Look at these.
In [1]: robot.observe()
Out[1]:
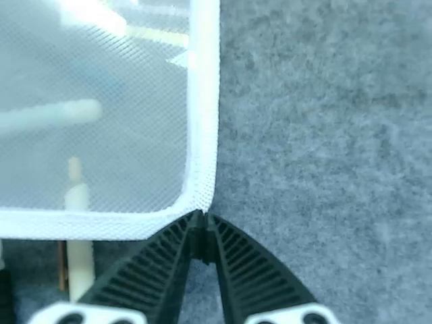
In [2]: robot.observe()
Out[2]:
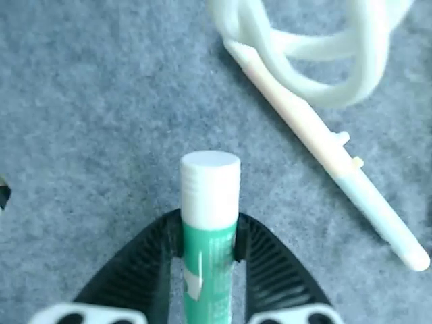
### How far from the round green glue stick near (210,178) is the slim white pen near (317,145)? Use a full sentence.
The vector from the slim white pen near (317,145) to the round green glue stick near (210,178) has a length of 2.1 inches.

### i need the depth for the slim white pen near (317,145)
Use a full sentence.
The depth of the slim white pen near (317,145) is 5.2 inches.

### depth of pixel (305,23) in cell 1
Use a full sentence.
The camera is separated from pixel (305,23) in cell 1 by 5.9 inches.

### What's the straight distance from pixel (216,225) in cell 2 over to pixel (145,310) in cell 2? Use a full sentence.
The real-world distance between pixel (216,225) in cell 2 and pixel (145,310) in cell 2 is approximately 1.5 inches.

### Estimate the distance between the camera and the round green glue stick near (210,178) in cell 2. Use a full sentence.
The round green glue stick near (210,178) in cell 2 has a depth from the camera of 4.1 inches.

